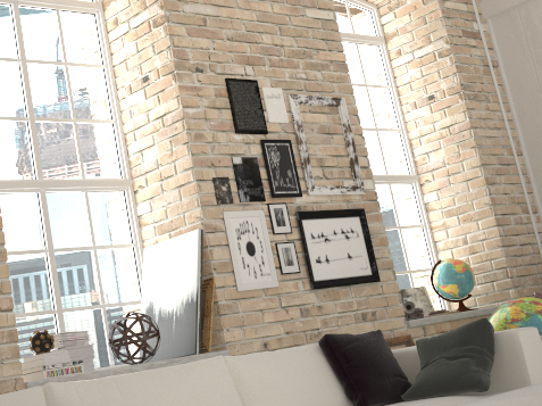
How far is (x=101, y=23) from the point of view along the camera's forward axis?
7097 mm

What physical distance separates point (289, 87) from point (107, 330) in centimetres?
217

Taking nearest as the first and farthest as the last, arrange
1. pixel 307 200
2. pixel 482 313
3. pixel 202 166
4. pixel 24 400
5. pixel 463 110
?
pixel 24 400 < pixel 202 166 < pixel 307 200 < pixel 482 313 < pixel 463 110

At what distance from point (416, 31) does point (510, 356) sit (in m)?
4.93

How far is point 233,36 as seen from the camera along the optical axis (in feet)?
23.1

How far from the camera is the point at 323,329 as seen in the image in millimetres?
6938

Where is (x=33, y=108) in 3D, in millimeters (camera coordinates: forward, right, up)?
(6564, -1568, 619)

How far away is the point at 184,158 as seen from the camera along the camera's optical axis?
6540 mm

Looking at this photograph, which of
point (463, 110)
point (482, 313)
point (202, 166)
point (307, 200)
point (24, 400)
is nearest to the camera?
point (24, 400)

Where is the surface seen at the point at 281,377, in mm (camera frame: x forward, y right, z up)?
(4701, 40, -782)

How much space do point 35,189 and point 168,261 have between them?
3.18ft

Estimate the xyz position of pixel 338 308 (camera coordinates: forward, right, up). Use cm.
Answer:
(708, 45, -71)

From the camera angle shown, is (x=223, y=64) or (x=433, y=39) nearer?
(x=223, y=64)

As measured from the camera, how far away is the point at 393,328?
7.42 meters

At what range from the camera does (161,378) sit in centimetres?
431

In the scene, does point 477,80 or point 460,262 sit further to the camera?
point 477,80

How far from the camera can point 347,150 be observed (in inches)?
298

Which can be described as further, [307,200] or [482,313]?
[482,313]

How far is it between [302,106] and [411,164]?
2135 millimetres

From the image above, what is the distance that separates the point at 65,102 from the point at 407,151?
3.59 m

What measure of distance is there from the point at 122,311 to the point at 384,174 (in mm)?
3145

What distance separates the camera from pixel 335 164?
7.44m

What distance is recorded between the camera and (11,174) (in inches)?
249
